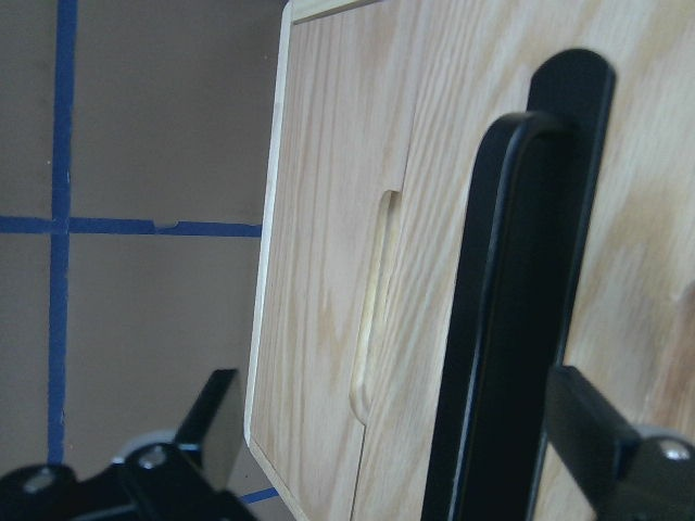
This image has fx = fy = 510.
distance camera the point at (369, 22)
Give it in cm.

25.9 cm

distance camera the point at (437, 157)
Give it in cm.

21.5 cm

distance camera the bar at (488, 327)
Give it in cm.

15.1 cm

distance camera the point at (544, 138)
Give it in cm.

15.0 cm

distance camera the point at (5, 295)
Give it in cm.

30.1 cm

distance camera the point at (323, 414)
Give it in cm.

29.9 cm

